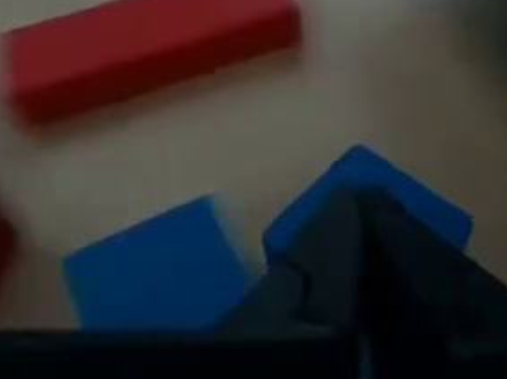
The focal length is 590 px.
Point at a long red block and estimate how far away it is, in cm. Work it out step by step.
Pixel: (152, 40)
Endpoints: (1, 86), (294, 1)
Apparent size = sqrt((294 - 1)**2 + (86 - 1)**2) = 305 px
Real size ~ 8.3 cm
Distance from the camera = focal length * real size / apparent size = 590 * 8.3 / 305 = 16.1 cm
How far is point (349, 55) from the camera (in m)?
0.17
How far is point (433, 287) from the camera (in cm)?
6.8
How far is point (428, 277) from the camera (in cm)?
7.1
